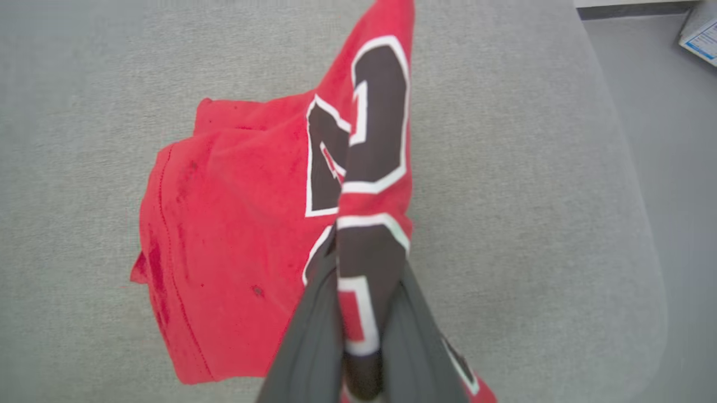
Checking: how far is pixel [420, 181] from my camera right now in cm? 21.2 centimeters
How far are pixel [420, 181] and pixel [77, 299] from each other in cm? 28.8 centimeters
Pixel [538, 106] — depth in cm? 22.4 centimeters
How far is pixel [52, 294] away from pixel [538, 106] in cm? 42.7 centimeters
